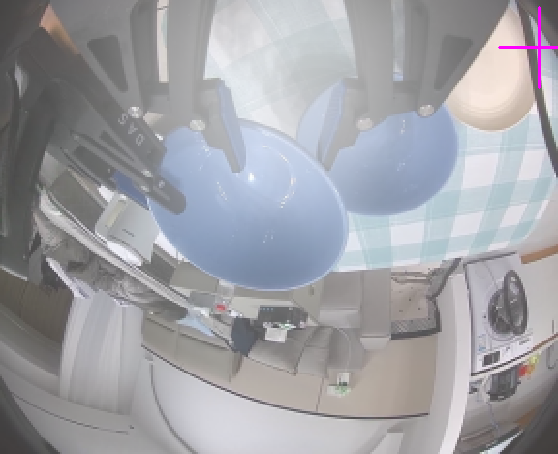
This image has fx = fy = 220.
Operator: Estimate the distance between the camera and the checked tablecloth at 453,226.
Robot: From the viewpoint of this photo, the checked tablecloth at 453,226 is 13.6 inches away.
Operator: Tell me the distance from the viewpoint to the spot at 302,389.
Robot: Looking through the camera, the spot at 302,389 is about 59.6 inches away.
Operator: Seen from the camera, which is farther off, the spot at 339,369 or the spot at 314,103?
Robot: When the spot at 339,369 and the spot at 314,103 are compared by camera distance, the farther is the spot at 339,369.
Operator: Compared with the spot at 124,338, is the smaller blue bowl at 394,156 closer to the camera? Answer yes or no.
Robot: Yes
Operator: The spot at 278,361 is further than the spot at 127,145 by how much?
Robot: The front-to-back separation from the spot at 127,145 back to the spot at 278,361 is 47.1 inches.
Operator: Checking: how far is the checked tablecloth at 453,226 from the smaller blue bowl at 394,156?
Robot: The actual distance between the checked tablecloth at 453,226 and the smaller blue bowl at 394,156 is close to 10.5 inches.
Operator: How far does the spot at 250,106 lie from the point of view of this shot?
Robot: The spot at 250,106 is at a depth of 10.2 inches.
